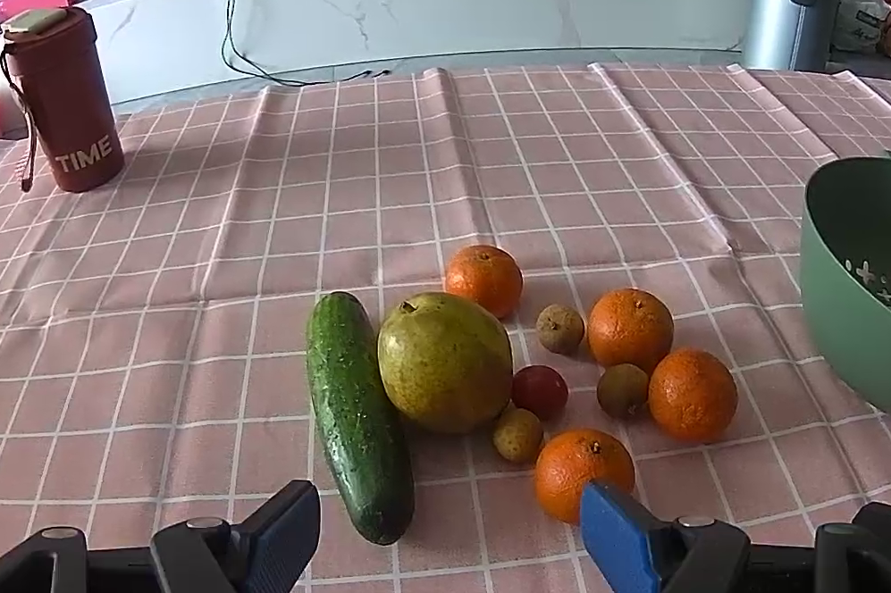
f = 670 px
If this photo were flipped top-to-bottom, would the orange at column 577, row 456 be to the left or right of the dark green fruit at column 358, row 424?
Answer:
right
If someone meant to list the red cherry tomato at column 537, row 388 and the dark green fruit at column 358, row 424 from right to left but mistakenly went left to right, which would they name first, the red cherry tomato at column 537, row 388 or the dark green fruit at column 358, row 424?
Answer:
the dark green fruit
